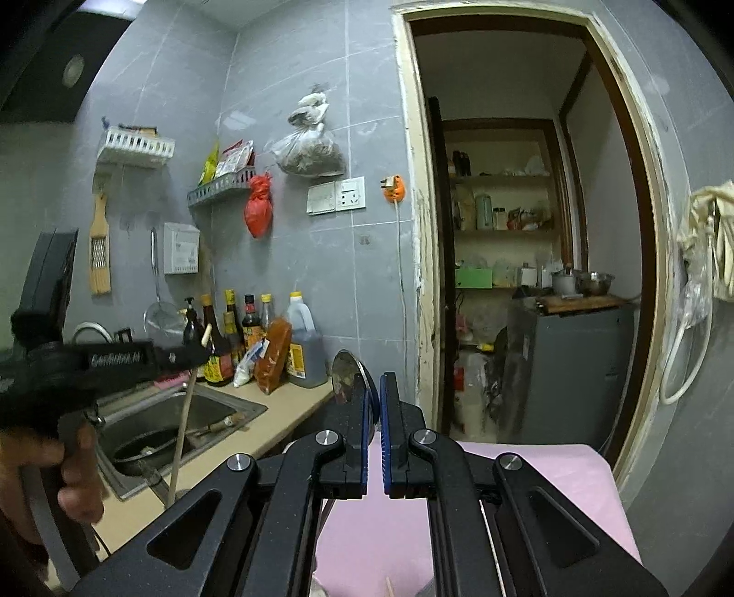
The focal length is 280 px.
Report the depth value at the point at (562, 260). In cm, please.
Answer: About 151.4 centimetres.
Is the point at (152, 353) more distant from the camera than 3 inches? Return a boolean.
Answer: True
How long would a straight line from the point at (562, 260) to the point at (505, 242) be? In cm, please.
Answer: About 43.2 centimetres.
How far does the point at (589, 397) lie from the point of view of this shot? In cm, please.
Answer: About 85.4 centimetres.
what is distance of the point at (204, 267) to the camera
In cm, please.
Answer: About 89.1 centimetres.
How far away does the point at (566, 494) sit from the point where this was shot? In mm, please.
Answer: About 262 millimetres.
